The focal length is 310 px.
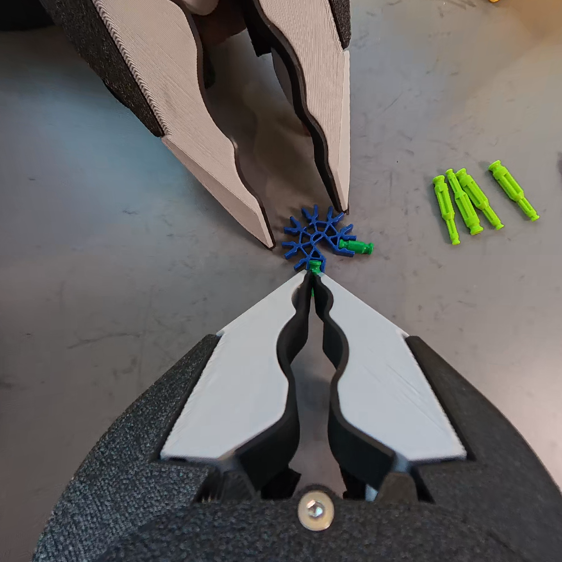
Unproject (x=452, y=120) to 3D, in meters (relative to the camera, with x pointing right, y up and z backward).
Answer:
(0.097, 0.088, -0.174)

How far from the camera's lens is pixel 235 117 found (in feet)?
0.617

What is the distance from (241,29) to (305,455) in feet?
0.678

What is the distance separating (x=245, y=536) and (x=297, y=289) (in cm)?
8.4

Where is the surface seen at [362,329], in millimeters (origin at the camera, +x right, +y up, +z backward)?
(26, -16, -96)

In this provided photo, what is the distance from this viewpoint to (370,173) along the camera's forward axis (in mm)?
173

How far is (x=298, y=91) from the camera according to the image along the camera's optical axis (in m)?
0.133

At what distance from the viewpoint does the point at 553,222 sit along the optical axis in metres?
0.155

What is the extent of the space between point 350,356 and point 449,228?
0.359ft

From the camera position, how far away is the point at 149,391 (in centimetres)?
8.0

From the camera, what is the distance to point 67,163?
0.192m

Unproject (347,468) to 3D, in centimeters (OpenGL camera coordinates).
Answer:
(1.6, -4.5, -7.0)

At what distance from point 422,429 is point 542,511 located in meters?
0.023

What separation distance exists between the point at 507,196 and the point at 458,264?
1.88 inches

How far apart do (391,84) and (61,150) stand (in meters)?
0.186

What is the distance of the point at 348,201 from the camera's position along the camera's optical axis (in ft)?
0.534

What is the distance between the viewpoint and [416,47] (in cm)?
18.7

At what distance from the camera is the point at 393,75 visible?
0.604 feet
